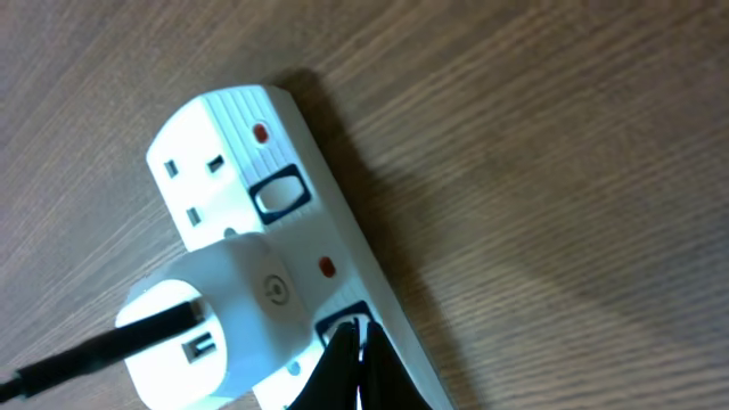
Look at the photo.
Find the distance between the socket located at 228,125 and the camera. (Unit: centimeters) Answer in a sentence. In camera coordinates, the socket located at 228,125 has a depth of 13.7 cm.
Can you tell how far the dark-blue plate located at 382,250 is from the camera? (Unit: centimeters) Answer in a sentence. There isn't a dark-blue plate in this view.
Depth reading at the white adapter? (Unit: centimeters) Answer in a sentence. As far as I can tell, the white adapter is 10.2 cm from the camera.
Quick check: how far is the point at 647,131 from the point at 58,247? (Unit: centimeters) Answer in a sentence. From the point at 647,131 to the point at 58,247 it is 32.0 cm.
